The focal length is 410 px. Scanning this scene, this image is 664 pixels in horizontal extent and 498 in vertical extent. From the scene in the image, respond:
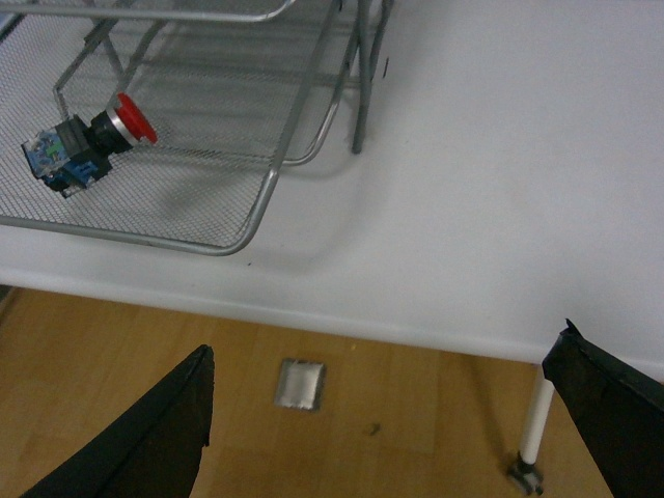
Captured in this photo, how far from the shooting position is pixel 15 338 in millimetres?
1185

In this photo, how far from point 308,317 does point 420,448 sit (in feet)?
2.565

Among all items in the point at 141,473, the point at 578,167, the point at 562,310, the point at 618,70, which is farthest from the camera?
the point at 618,70

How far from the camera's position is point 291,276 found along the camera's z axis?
0.338 meters

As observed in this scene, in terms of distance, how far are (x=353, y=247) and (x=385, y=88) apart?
20.3cm

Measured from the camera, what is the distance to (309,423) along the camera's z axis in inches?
39.54

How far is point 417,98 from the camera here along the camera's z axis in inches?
17.24

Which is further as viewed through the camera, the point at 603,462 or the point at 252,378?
the point at 252,378

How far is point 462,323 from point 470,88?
0.893ft

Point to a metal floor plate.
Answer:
(299, 385)

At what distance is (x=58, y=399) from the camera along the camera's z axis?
1.080 metres

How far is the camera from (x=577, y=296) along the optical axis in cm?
31.4

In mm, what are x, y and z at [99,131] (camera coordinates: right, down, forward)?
(-159, -84, 279)

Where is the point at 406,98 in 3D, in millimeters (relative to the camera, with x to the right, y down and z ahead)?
(78, -166, 438)

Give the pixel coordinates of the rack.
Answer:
(260, 208)

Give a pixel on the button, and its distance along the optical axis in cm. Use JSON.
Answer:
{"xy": [88, 140], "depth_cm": 27.8}

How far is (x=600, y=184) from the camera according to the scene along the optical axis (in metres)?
0.369

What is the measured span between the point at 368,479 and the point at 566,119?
84.5cm

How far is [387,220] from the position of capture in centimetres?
36.1

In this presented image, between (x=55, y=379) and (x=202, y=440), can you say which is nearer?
(x=202, y=440)

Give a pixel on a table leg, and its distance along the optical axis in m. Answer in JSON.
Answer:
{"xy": [534, 425], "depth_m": 0.830}
